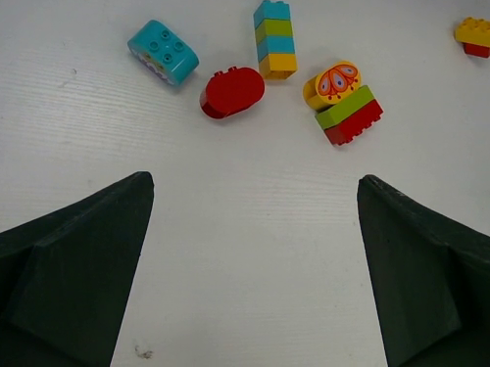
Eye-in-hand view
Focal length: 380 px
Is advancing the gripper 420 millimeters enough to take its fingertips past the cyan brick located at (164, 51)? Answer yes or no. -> Yes.
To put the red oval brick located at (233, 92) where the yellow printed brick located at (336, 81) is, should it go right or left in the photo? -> Right.
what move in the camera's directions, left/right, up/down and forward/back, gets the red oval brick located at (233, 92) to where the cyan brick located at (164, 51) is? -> Left 62 millimeters, up 35 millimeters, back 23 millimeters.
